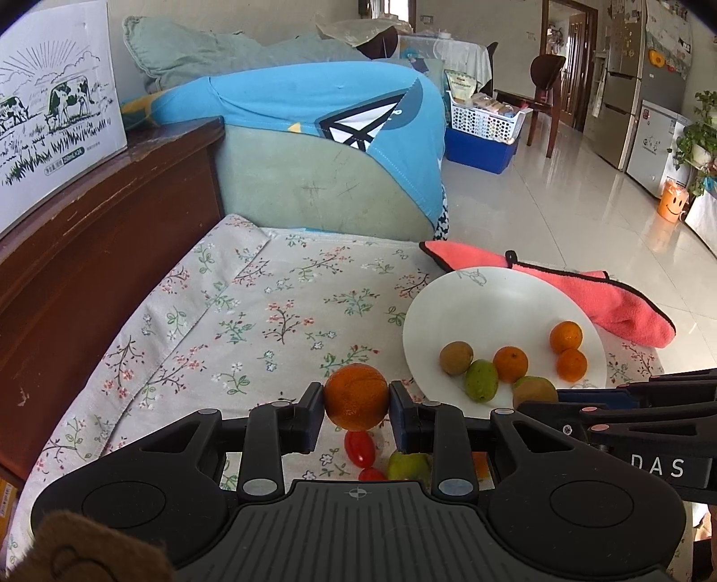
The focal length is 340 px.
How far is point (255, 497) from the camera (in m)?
0.058
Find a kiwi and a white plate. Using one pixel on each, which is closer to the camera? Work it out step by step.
Kiwi: pixel (456, 356), depth ≈ 26.0 cm
White plate: pixel (491, 308), depth ≈ 32.5 cm
Compare the depths: 26.0 < 32.5
Answer: kiwi
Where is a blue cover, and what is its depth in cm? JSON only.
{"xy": [382, 110], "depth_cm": 34.2}
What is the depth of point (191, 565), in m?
0.037
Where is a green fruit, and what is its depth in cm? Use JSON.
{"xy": [481, 376], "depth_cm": 24.4}
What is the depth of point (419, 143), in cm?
36.2
